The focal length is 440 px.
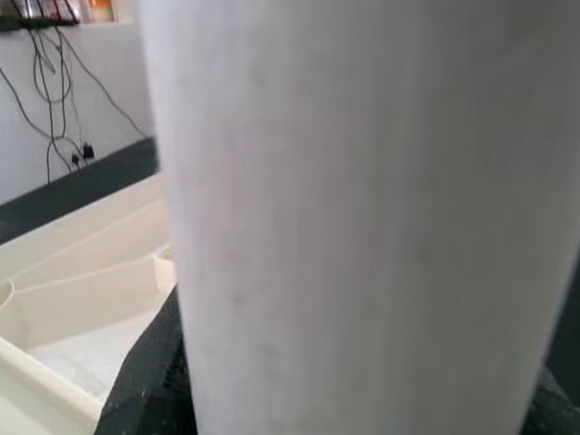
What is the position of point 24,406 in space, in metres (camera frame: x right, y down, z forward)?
(-0.146, 0.104, 0.239)

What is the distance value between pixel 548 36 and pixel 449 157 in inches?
0.57

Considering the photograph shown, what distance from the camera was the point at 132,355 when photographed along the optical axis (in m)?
0.07

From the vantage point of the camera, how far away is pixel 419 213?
1.91 inches

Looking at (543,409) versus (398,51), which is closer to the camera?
(398,51)

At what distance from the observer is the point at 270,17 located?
0.141ft

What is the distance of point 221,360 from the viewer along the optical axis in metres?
0.06

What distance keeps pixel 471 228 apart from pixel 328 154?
18 millimetres

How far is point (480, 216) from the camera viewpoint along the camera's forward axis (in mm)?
49

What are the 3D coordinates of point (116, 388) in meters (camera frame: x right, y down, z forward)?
(-0.026, 0.026, 0.066)

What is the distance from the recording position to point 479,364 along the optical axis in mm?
59

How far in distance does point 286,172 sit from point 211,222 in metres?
0.01

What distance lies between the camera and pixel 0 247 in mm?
346

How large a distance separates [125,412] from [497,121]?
61 millimetres

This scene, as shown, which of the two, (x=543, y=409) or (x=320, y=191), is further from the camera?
(x=543, y=409)

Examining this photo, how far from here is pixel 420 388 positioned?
2.28 inches

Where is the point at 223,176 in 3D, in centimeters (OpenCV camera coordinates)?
(-0.8, -0.5, 5.0)

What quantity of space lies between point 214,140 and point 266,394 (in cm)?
3.4

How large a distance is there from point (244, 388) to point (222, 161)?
32mm

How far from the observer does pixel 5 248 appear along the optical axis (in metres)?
0.35
